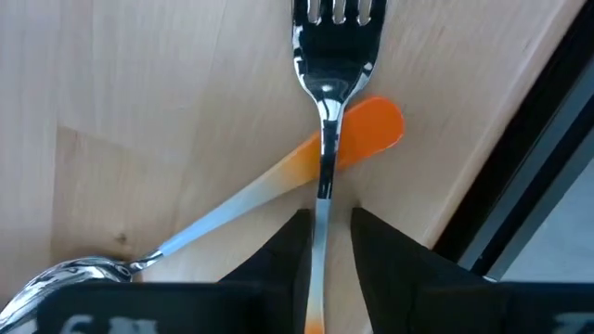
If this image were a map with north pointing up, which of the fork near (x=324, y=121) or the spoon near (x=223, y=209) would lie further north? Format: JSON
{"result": "the fork"}
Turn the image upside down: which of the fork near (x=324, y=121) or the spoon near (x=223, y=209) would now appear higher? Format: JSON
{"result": "the spoon"}
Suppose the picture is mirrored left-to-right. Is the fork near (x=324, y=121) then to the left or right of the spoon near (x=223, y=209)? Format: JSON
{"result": "left"}
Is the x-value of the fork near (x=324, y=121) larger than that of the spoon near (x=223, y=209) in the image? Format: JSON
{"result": "yes"}
